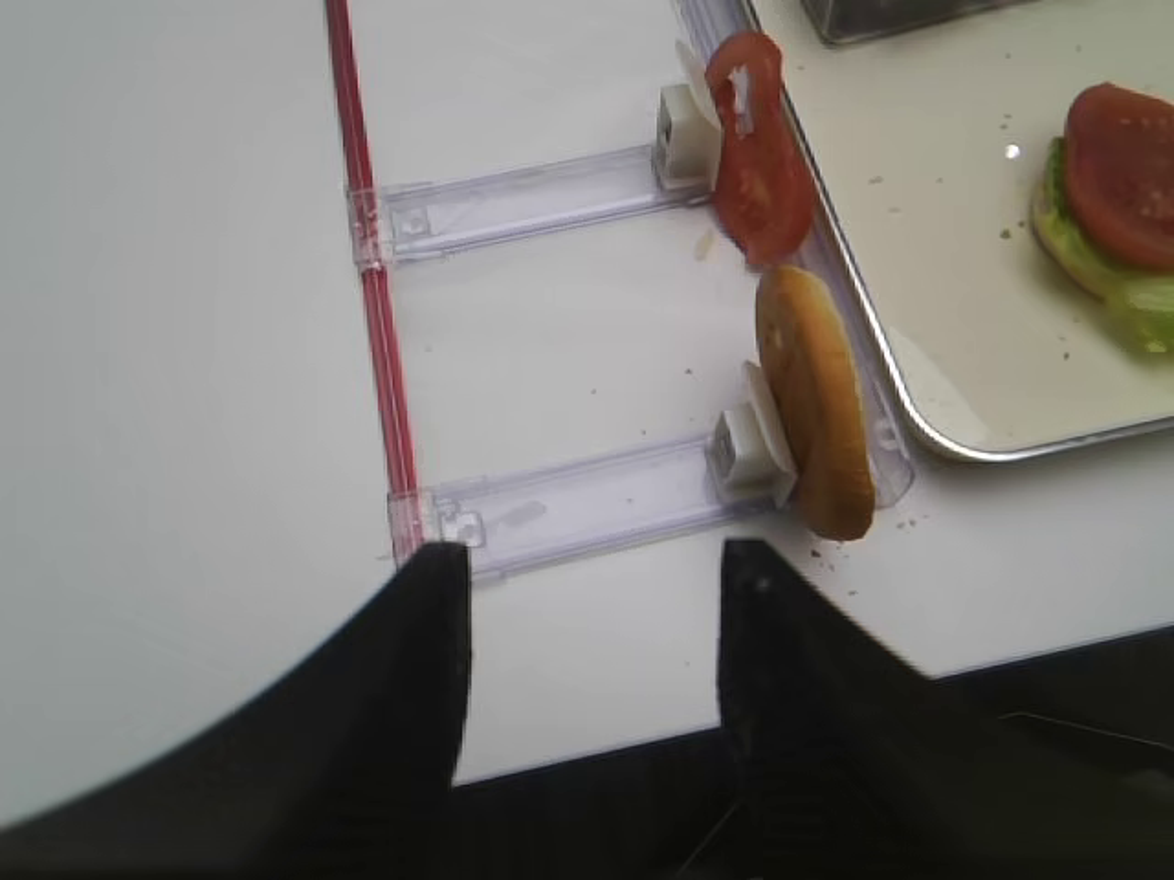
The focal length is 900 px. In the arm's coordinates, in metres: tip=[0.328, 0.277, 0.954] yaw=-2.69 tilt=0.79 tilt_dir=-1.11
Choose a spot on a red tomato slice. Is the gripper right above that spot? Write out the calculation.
Red tomato slice: pixel (1119, 138)
Going straight down, the gripper lands at: (594, 717)
Offset right in the image ≈ 0.201 m
Offset up in the image ≈ 0.205 m
Image right, in the arm's axes = (cos(yaw), sin(yaw)) = (cos(-2.69), sin(-2.69)) = (-0.900, -0.436)
Image up, in the arm's axes = (-sin(yaw), cos(yaw)) = (0.436, -0.900)
Move = offset right × image right + offset up × image up = 0.201 × (-0.900, -0.436) + 0.205 × (0.436, -0.900) = (-0.092, -0.272) m
Goal = tip + move = (0.328, 0.277) + (-0.092, -0.272) = (0.236, 0.005) m
Length of the move = √((-0.092)² + (-0.272)²) = 0.287 m
Lined up (within 0.02 m)? 0.287 ≥ 0.02, so no
